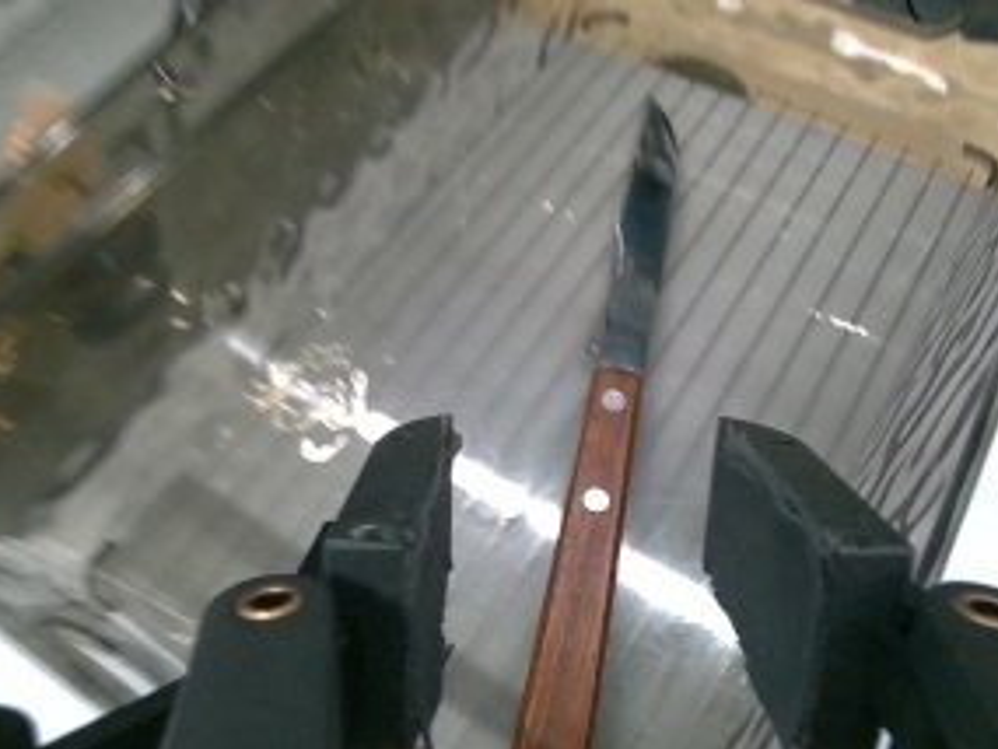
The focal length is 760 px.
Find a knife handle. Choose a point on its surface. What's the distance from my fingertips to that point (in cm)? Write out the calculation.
Where the fingertips would meet: pixel (567, 464), depth ≈ 11.2 cm
Knife handle: pixel (562, 691), depth ≈ 16.4 cm
Forward = object depth - fingertip depth = 16.4 - 11.2 = 5.2 cm
Right of the fingertips ≈ 0.3 cm
Down from the fingertips ≈ 5.2 cm
Total distance = √(forward² + right² + down²) = √(5.2² + 0.3² + 5.2²) = 7.4 cm
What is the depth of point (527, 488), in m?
0.194
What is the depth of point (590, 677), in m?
0.166
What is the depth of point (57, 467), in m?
0.196
